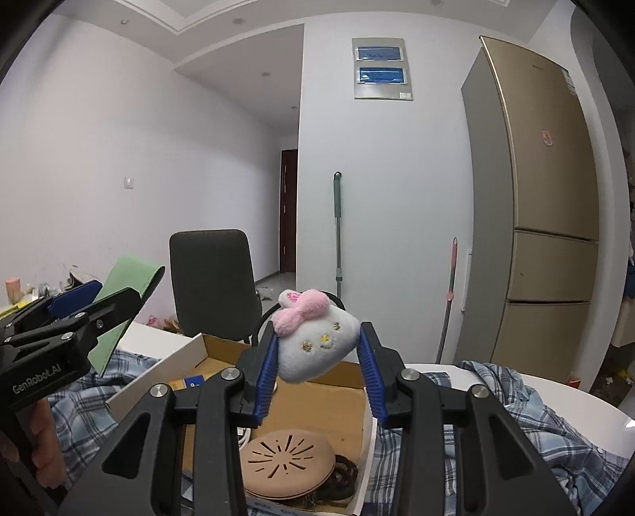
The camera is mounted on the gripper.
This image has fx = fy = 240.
I need to know which of the pink bow and the cardboard box is farther from the camera.
=> When the pink bow and the cardboard box are compared by camera distance, the farther is the cardboard box.
Quick check: width of the white plush toy in mm?
=> The white plush toy measures 37 mm across.
depth of the white plush toy
Use mm.
=> The range from the camera to the white plush toy is 103 mm.
